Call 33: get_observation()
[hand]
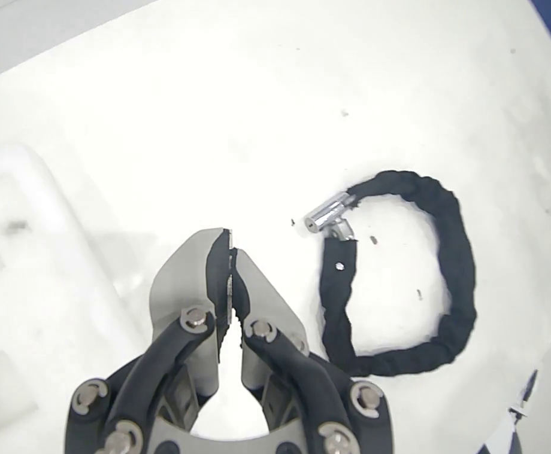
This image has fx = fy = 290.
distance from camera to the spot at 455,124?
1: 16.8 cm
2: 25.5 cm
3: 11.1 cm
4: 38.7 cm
4
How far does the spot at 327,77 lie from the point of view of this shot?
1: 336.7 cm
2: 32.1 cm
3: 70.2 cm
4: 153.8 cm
2
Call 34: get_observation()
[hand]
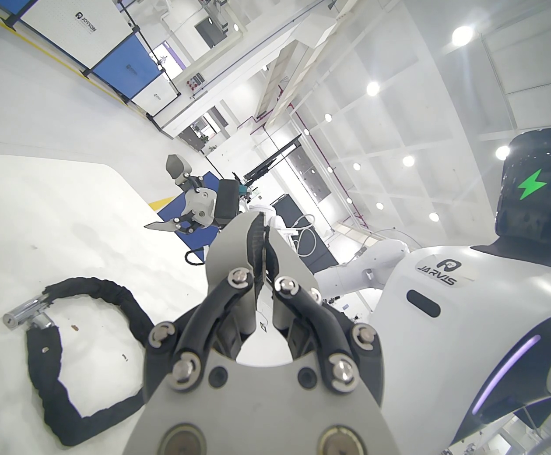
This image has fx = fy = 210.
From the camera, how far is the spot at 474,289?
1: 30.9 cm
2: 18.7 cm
1
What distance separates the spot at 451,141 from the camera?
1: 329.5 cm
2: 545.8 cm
1
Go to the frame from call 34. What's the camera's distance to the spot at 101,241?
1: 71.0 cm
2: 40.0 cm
2
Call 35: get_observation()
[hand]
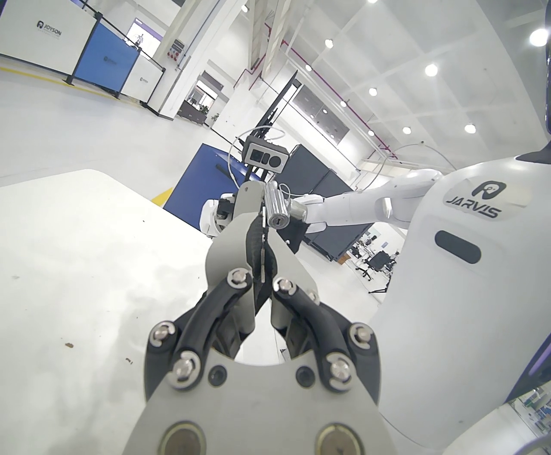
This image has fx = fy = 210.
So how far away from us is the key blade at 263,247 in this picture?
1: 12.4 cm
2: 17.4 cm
1
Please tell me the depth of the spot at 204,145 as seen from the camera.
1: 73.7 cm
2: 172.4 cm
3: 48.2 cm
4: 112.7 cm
4
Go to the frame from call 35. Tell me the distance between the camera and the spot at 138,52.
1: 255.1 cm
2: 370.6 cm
2
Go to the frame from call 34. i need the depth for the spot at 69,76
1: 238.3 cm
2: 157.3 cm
1
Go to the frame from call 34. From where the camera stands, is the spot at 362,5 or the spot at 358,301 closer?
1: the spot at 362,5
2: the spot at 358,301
1
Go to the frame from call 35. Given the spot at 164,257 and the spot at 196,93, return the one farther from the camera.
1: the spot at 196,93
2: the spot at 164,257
1
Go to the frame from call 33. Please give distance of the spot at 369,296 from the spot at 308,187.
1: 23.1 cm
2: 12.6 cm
2
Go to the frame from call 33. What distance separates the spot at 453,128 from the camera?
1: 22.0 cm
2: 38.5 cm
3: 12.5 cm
2
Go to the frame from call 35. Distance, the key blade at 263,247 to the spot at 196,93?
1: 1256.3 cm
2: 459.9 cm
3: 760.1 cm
3
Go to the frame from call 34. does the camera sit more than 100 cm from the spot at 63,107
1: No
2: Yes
2
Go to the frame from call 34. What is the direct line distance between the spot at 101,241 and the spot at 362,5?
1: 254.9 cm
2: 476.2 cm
2
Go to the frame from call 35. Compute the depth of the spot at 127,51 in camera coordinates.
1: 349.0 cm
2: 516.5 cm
1
